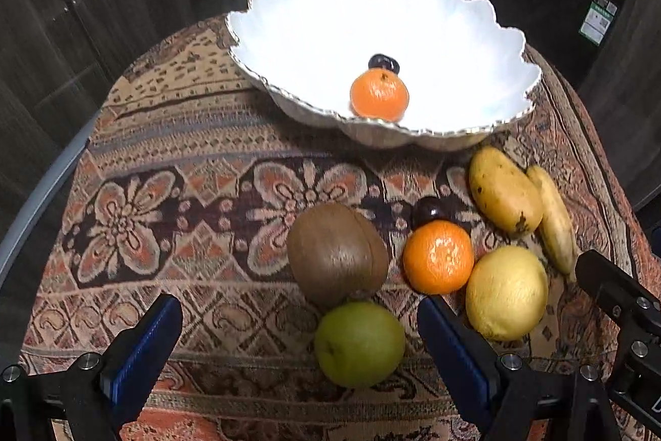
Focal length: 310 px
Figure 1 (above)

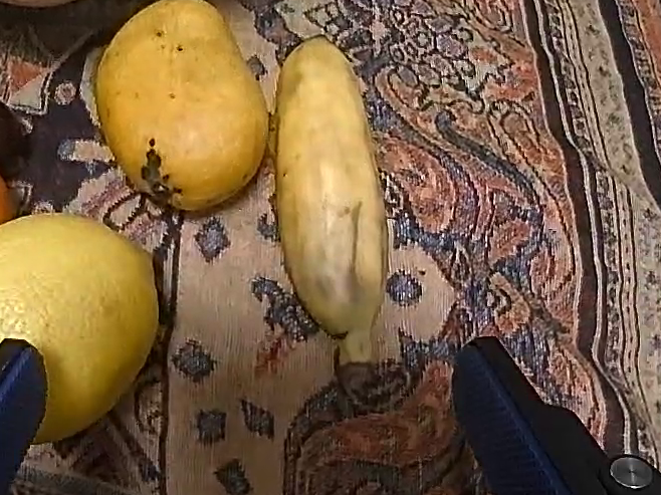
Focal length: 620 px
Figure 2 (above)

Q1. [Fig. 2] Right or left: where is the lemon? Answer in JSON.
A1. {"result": "left"}

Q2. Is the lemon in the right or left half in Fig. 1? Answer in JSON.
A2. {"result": "right"}

